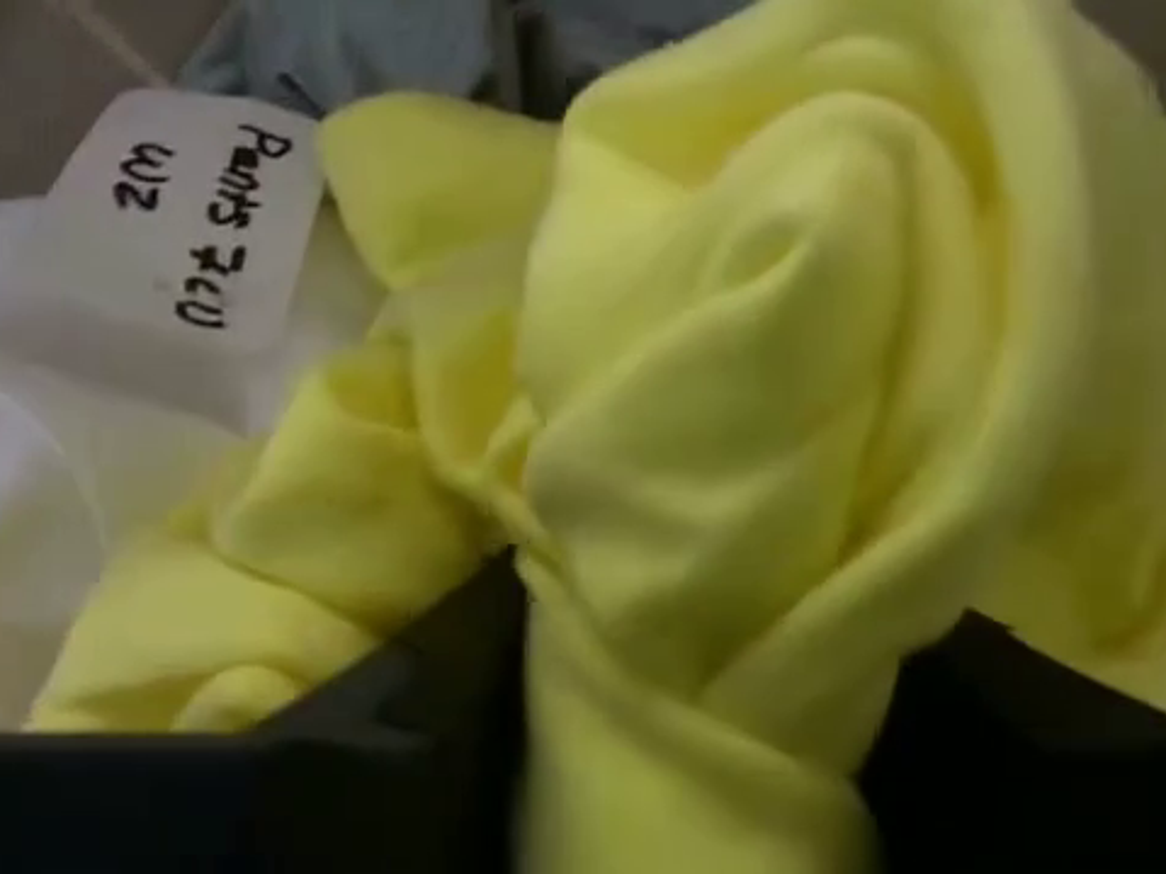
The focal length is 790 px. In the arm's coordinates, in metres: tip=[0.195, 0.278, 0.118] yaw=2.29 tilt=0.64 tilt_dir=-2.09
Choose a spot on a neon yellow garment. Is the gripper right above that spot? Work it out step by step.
Neon yellow garment: pixel (802, 416)
Going straight down, the gripper lands at: (683, 581)
Error right in the picture ≈ 0.018 m
Error up in the picture ≈ 0.011 m
Picture right, in the arm's axes = (cos(yaw), sin(yaw)) = (cos(2.29), sin(2.29)) = (-0.659, 0.752)
Picture up, in the arm's axes = (-sin(yaw), cos(yaw)) = (-0.752, -0.659)
Move = error right × picture right + error up × picture up = 0.018 × (-0.659, 0.752) + 0.011 × (-0.752, -0.659) = (-0.020, 0.006) m
Goal = tip + move = (0.195, 0.278) + (-0.020, 0.006) = (0.175, 0.284) m
Length of the move = √((-0.020)² + 0.006²) = 0.021 m
Lined up (within 0.02 m)? 0.021 ≥ 0.02, so no
